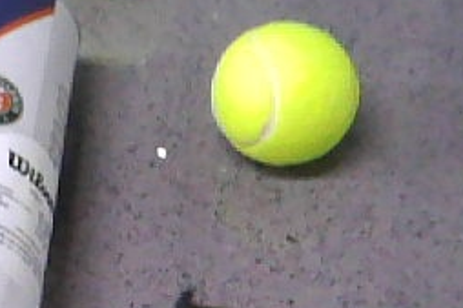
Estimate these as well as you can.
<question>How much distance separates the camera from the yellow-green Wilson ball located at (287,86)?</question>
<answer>I'd say 386 millimetres.</answer>
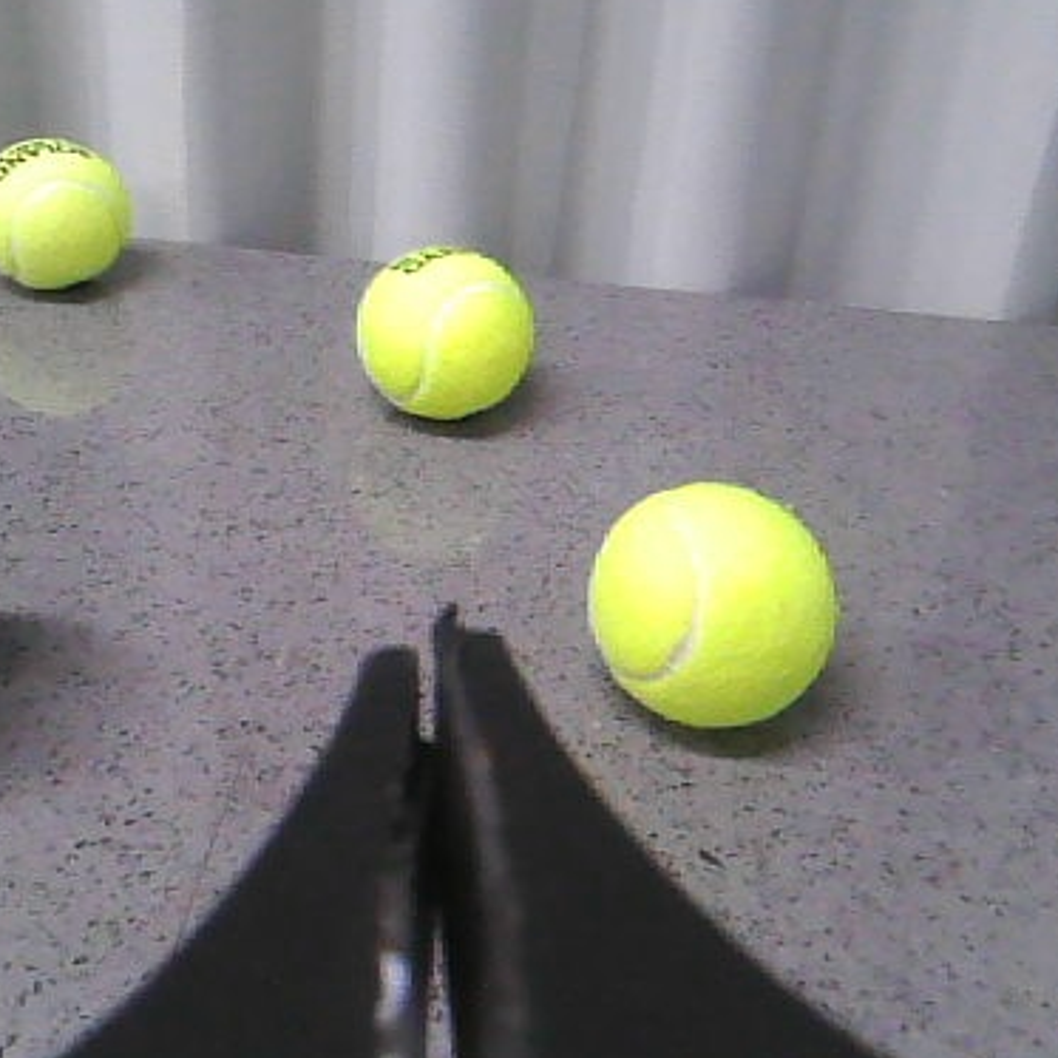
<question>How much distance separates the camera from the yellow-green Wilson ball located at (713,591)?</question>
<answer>I'd say 364 millimetres.</answer>
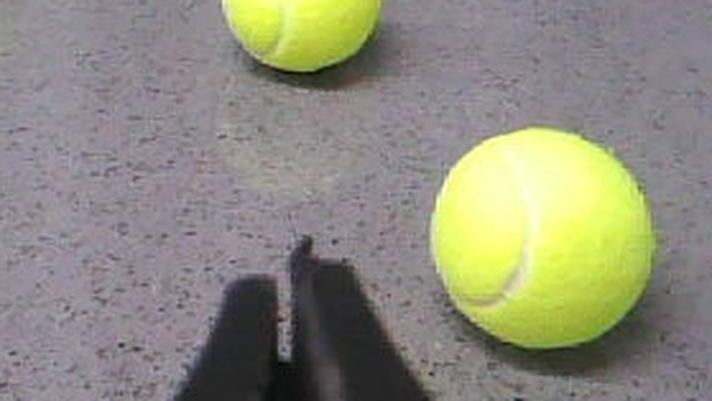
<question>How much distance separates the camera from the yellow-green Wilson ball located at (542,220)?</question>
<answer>I'd say 366 millimetres.</answer>
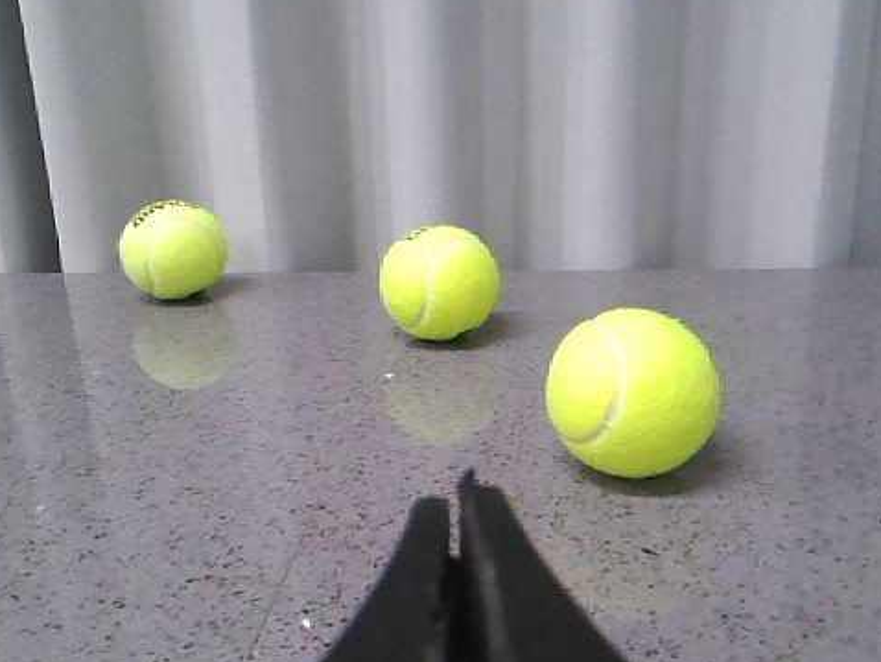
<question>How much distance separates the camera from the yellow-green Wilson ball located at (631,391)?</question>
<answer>I'd say 333 millimetres.</answer>
